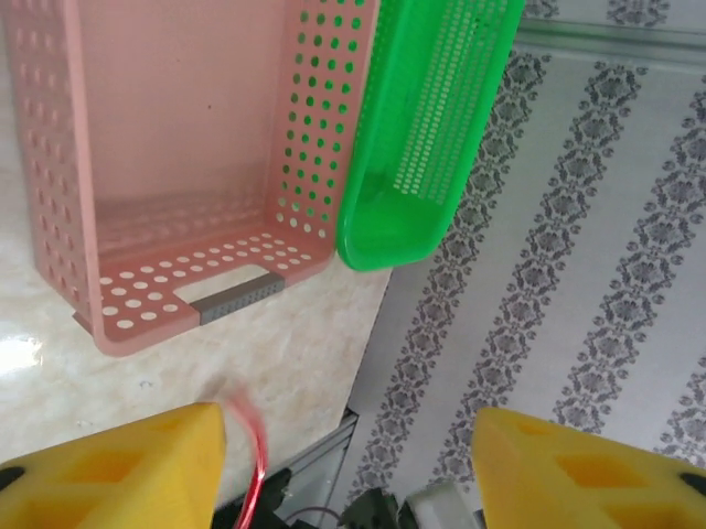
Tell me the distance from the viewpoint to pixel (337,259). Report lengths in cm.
55.9 centimeters
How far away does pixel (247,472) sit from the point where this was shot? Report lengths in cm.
56.9 centimeters
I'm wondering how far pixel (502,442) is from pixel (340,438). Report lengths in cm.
79.3 centimeters
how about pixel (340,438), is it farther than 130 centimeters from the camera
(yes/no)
no
